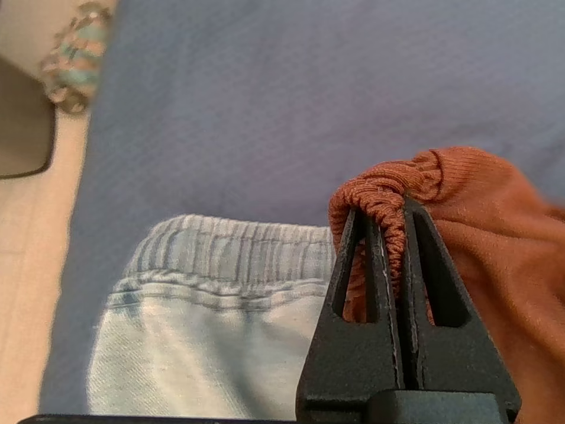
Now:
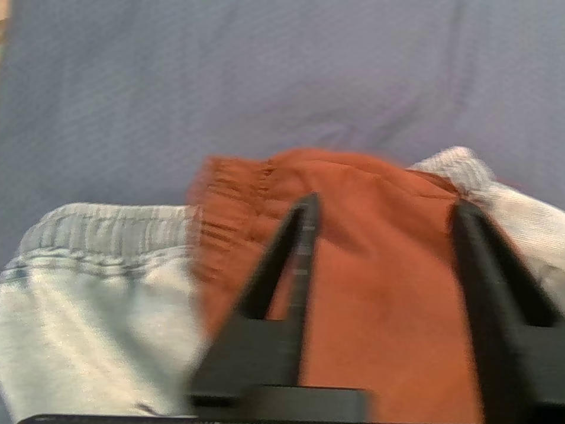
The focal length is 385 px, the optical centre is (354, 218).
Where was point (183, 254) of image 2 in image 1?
[312, 292]
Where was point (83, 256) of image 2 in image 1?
[198, 282]
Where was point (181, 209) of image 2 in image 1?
[309, 231]
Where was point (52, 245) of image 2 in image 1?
[166, 267]
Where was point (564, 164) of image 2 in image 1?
out of view
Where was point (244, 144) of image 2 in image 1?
[380, 156]
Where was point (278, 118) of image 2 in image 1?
[421, 127]
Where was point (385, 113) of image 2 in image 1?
[549, 132]
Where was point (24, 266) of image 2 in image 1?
[133, 290]
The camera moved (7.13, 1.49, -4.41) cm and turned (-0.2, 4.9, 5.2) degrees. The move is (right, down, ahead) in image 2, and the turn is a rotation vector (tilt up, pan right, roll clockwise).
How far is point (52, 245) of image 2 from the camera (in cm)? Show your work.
Same point in image 1: (166, 267)
Lens distortion: small
Corrected for the turn = (166, 267) rotated by (0.2, -4.9, -5.2) degrees = (129, 287)
Disparity in x = 129 - 52 = 77 px
Pixels from centre = 129 - 354 = -225 px
Depth = (focal length * move right - pixels from centre * move ahead) / disparity = (385 * 7.13 - (-225) * (-4.41)) / 77 = (2745.05 - 992.25) / 77 = 1752.8 / 77 = 22.8 cm
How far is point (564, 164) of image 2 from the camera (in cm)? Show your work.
Same point in image 1: out of view, so can't triangulate
Depth by eye: about 30.2 cm
